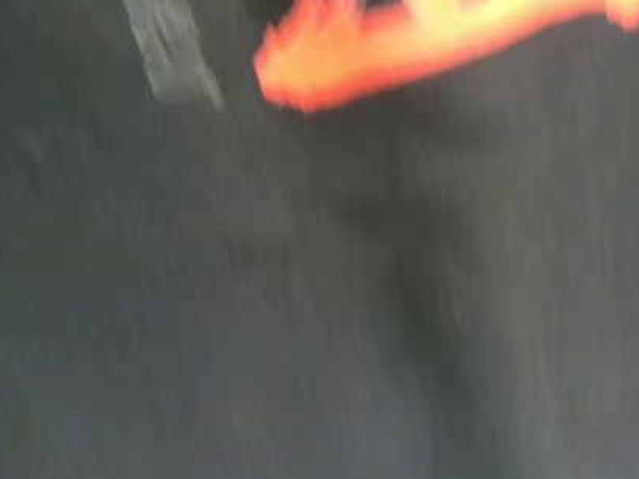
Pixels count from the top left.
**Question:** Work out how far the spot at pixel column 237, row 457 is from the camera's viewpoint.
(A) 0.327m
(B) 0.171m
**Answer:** (B) 0.171m

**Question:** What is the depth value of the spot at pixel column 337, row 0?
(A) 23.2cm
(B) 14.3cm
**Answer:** (B) 14.3cm

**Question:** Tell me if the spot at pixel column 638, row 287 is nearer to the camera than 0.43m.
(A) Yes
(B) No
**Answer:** (A) Yes

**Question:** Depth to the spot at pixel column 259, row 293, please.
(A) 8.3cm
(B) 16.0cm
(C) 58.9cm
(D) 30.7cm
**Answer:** (B) 16.0cm

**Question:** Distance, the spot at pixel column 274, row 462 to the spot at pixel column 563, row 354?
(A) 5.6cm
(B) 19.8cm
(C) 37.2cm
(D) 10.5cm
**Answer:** (A) 5.6cm

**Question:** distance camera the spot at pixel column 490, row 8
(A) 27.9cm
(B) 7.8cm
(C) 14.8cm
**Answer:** (C) 14.8cm

